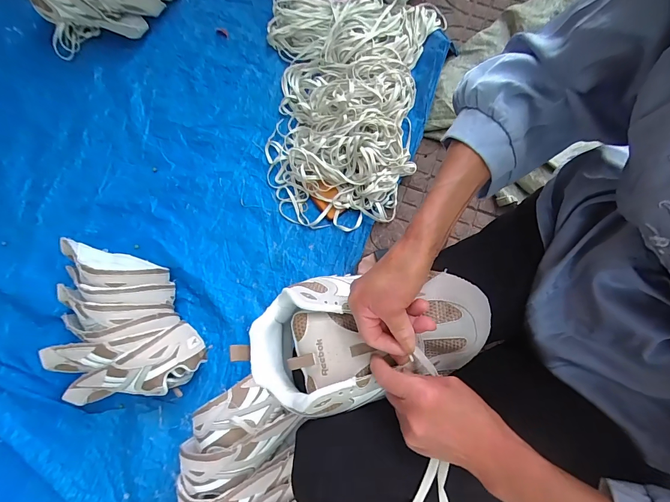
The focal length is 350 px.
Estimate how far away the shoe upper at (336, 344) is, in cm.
35.8
